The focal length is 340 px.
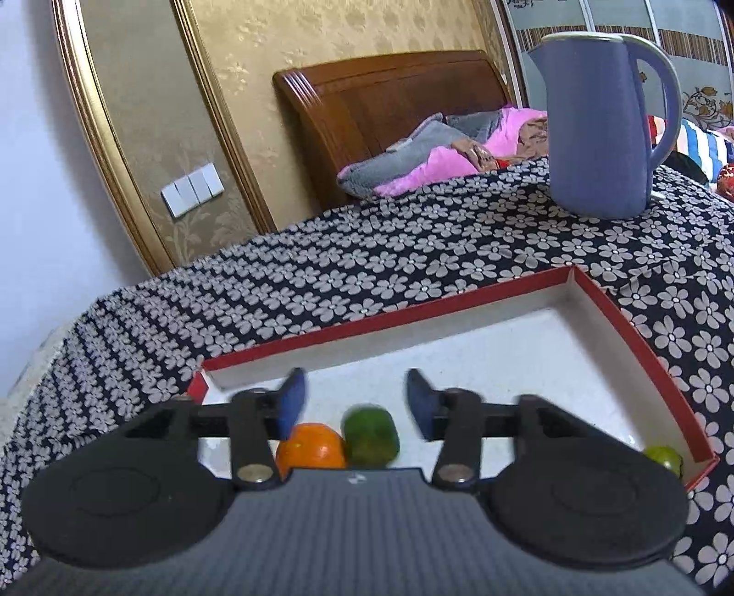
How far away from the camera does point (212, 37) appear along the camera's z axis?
0.791m

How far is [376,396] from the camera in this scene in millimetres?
233

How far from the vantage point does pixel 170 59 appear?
0.700 meters

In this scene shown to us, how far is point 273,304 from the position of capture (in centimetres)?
38.4

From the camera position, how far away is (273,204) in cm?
108.9

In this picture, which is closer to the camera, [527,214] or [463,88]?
[527,214]

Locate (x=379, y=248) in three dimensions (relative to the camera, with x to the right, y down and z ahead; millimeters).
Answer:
(29, -54, 418)

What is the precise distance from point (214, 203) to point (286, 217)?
279 mm

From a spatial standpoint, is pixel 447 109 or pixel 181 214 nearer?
pixel 181 214

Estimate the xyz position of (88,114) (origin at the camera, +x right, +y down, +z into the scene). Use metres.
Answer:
(-0.677, -0.452, 0.577)

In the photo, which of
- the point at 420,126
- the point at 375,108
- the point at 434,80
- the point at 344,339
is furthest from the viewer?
the point at 434,80

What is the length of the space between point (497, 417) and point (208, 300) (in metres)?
0.428

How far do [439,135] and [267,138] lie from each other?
672mm

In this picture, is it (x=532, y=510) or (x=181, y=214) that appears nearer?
(x=532, y=510)

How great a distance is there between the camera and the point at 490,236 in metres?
0.367

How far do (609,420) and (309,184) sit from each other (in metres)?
1.171

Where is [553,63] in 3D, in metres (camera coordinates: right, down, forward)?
(0.236, -0.274, 0.289)

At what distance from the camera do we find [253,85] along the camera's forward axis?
3.097 ft

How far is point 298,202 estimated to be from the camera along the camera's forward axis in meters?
1.159

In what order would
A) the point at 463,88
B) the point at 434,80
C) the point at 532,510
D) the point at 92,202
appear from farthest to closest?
the point at 463,88
the point at 434,80
the point at 92,202
the point at 532,510

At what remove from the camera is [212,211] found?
3.009 feet

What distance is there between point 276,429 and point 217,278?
17.45 inches

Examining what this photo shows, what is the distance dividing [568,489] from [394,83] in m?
1.540
